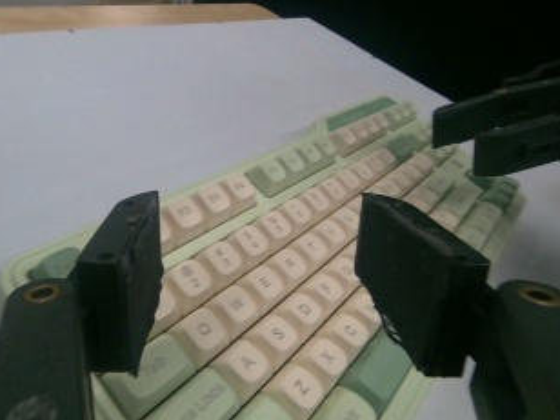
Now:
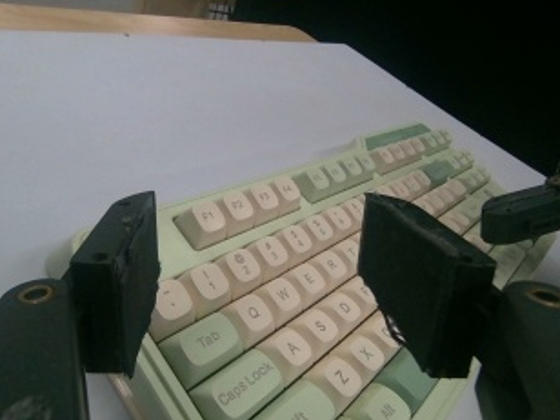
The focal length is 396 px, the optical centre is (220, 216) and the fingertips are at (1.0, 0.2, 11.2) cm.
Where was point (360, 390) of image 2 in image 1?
[323, 397]
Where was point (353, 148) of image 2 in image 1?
[313, 131]
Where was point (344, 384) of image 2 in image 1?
[304, 395]
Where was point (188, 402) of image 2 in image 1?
out of view
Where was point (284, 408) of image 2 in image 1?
out of view
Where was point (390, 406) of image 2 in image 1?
[354, 411]
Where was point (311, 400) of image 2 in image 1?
[269, 418]
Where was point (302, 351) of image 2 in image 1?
[258, 365]
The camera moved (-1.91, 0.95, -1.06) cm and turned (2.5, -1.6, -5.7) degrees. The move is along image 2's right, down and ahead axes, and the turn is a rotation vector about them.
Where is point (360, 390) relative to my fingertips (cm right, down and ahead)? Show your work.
In image 1: (323, 397)
Lens distortion: small
Corrected for the turn = (323, 397) rotated by (-2.5, 1.6, 5.7) degrees = (317, 430)
Shift in x = 317 - 360 = -43 px
Pixels from centre = 317 - 220 = 97 px
Depth = (focal length * move right - pixels from centre * move ahead) / shift = (396 * (-1.91) - 97 * (-1.06)) / (-43) = (-756.36 - (-102.82)) / (-43) = -653.54 / (-43) = 15.2 cm
Right of the camera = (x - centre x) * depth / focal length = (360 - 220) * 15.2 / 396 = 5.4 cm
Down from the camera = (y - centre y) * depth / focal length = (390 - 216) * 15.2 / 396 = 6.7 cm
Offset = (right, down, depth) - fingertips = (5.4, 6.7, 15.2) - (1.0, 0.2, 11.2) = (4.4, 6.5, 4.0) cm
If I closed now, would that point be between the fingertips? no
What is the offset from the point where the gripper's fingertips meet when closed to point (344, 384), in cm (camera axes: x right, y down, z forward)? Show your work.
In image 1: (304, 395)
Lens distortion: small
Corrected for the turn = (304, 395) rotated by (-2.5, 1.6, 5.7) degrees = (298, 426)
Shift in x = 298 - 344 = -46 px
Pixels from centre = 298 - 220 = 78 px
Depth = (focal length * move right - pixels from centre * move ahead) / shift = (396 * (-1.91) - 78 * (-1.06)) / (-46) = (-756.36 - (-82.68)) / (-46) = -673.68 / (-46) = 14.6 cm
Right of the camera = (x - centre x) * depth / focal length = (344 - 220) * 14.6 / 396 = 4.6 cm
Down from the camera = (y - centre y) * depth / focal length = (384 - 216) * 14.6 / 396 = 6.2 cm
Offset = (right, down, depth) - fingertips = (4.6, 6.2, 14.6) - (1.0, 0.2, 11.2) = (3.6, 6.0, 3.4) cm
If I closed now, would that point be between the fingertips? no
